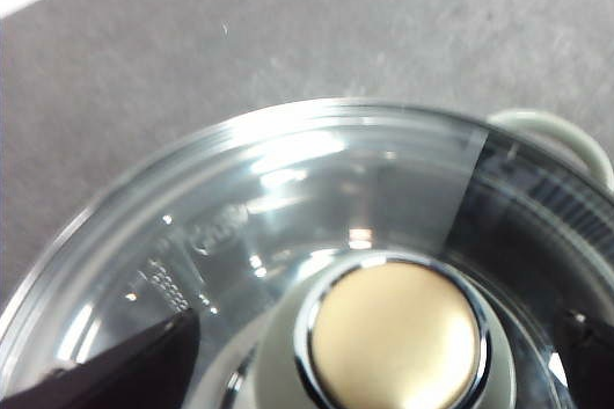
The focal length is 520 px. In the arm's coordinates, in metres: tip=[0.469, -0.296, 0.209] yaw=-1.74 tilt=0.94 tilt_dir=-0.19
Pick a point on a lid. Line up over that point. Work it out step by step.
Lid: at (346, 321)
Where the gripper would land: (376, 322)
Error right in the picture ~ -0.007 m
Error up in the picture ~ -0.001 m
Picture right, in the arm's axes = (cos(yaw), sin(yaw)) = (cos(-1.74), sin(-1.74)) = (-0.168, -0.986)
Picture up, in the arm's axes = (-sin(yaw), cos(yaw)) = (0.986, -0.168)
Move = error right * picture right + error up * picture up = -0.007 * (-0.168, -0.986) + (-0.001) * (0.986, -0.168) = (0.000, 0.007) m
Target = tip + move = (0.469, -0.296) + (0.000, 0.007) = (0.469, -0.289) m
Distance to move = sqrt(0.000**2 + 0.007**2) = 0.007 m
Already lined up (within 0.02 m)? 0.007 < 0.02, so yes
